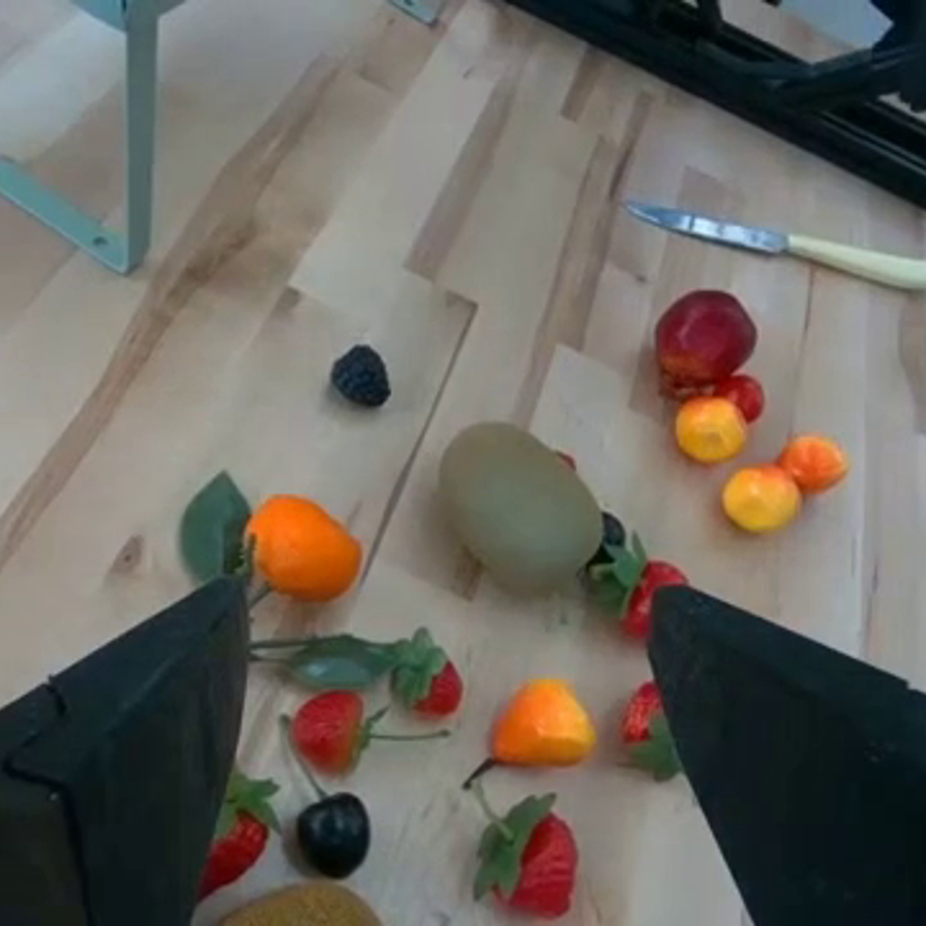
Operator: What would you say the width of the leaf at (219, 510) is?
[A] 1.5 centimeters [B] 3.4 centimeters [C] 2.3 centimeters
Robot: B
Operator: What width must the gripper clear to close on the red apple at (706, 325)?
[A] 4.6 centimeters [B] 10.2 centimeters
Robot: A
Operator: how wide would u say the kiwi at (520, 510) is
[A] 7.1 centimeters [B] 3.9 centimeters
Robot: A
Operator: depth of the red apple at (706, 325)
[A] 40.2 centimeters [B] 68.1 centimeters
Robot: A
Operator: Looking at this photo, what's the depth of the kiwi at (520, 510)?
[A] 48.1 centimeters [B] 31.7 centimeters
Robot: B
